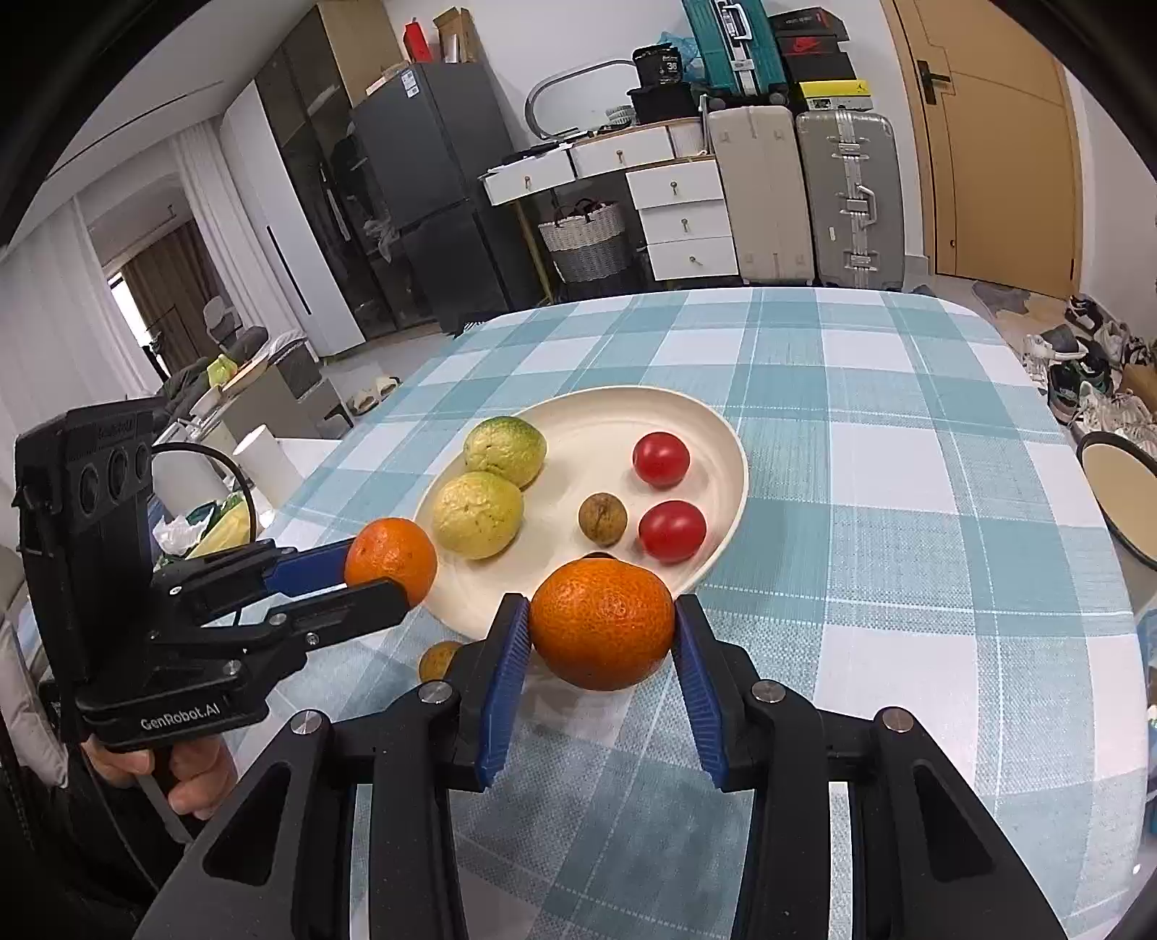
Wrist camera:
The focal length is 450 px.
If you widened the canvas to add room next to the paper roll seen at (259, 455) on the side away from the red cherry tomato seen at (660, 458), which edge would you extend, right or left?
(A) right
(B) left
B
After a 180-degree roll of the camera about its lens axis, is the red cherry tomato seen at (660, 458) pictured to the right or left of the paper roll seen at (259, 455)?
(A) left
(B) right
A
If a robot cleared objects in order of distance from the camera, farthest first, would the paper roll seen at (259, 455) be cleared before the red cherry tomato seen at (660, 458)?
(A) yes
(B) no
A
